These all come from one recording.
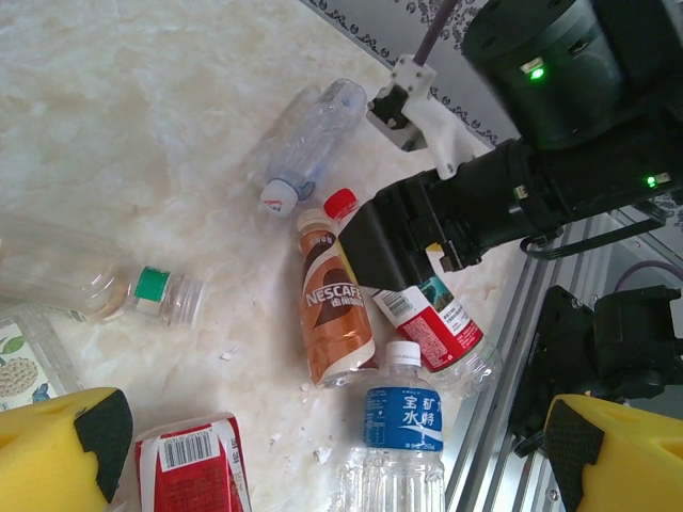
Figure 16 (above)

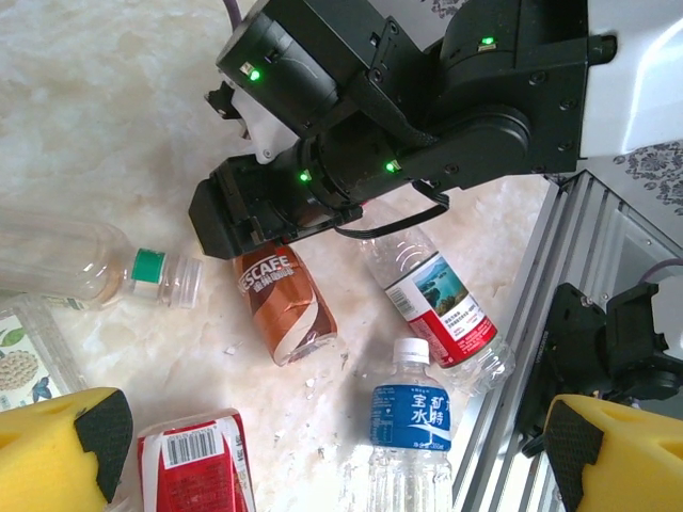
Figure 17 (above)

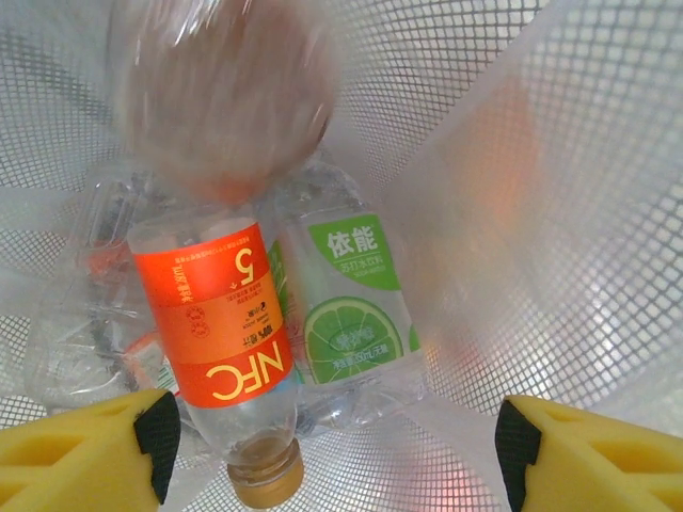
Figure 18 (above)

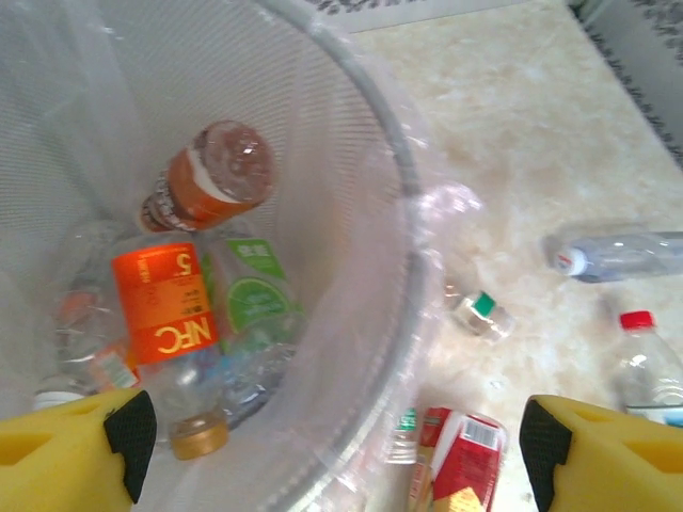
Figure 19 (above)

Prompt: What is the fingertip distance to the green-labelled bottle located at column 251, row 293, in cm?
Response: 22.1cm

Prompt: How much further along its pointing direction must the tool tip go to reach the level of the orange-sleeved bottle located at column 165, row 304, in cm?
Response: 17.6cm

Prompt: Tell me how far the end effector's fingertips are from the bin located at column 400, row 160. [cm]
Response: 11.3cm

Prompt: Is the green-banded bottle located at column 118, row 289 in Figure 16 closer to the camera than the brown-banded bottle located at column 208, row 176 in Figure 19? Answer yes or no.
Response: No

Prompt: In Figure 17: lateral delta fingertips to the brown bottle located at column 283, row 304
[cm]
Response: Left by 4.0cm

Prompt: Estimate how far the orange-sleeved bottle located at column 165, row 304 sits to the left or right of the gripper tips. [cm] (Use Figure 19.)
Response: Left by 11.9cm

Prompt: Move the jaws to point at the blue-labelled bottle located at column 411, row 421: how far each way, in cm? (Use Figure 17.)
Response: Right by 5.6cm and down by 17.8cm

